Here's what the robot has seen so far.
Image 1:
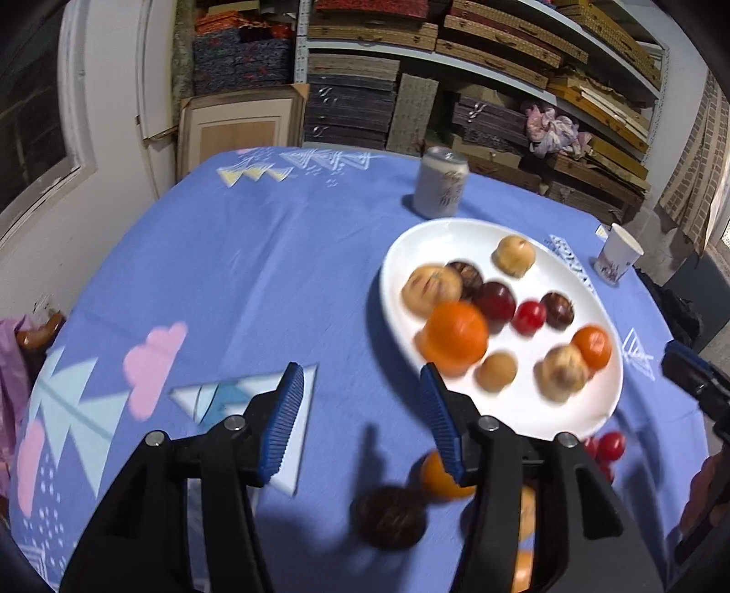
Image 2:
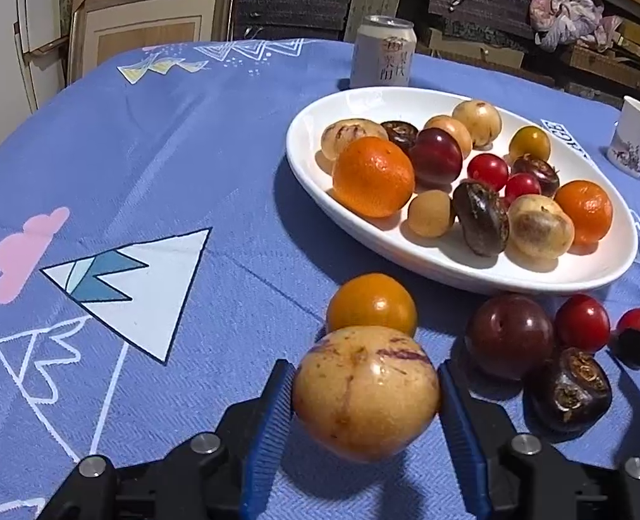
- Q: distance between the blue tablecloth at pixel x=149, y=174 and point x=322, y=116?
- It comes to 13.8cm.
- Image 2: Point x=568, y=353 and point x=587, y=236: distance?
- 10.3cm or so.
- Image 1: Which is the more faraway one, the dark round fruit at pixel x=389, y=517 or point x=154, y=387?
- point x=154, y=387
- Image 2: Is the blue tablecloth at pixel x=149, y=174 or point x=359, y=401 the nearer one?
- Point x=359, y=401, it seems.
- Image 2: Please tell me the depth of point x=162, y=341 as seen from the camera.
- About 17.0cm.
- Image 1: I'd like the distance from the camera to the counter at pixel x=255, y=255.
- Around 27.0cm.
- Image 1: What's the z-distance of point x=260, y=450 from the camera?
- Its depth is about 6.8cm.
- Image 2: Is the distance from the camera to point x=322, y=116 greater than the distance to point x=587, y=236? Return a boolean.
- true
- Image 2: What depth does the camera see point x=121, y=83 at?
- About 41.2cm from the camera.
